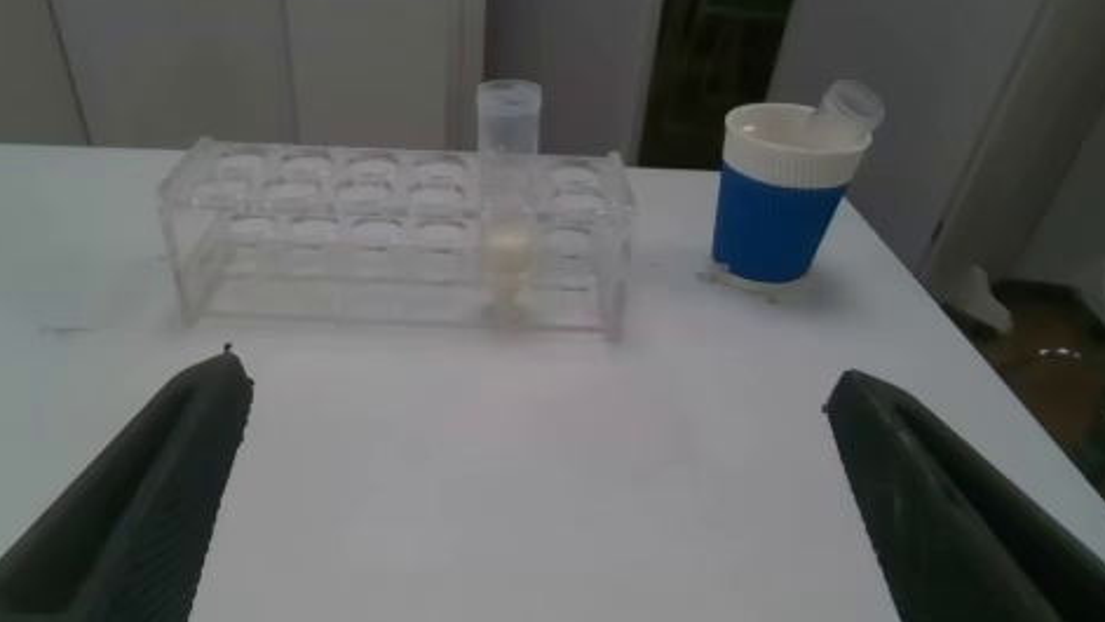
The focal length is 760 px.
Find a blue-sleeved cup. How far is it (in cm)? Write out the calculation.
Position in the image: (791, 158)
Edges: (781, 285), (800, 106)
Size in pixels = sqrt((800 - 781)^2 + (285 - 106)^2) = 180 px
Real size ≈ 10.3 cm
Distance from the camera = focal length * real size / size in pixels = 760 * 10.3 / 180 = 43.5 cm
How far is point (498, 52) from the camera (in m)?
1.205
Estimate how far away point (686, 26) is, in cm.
236.3
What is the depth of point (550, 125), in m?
1.242
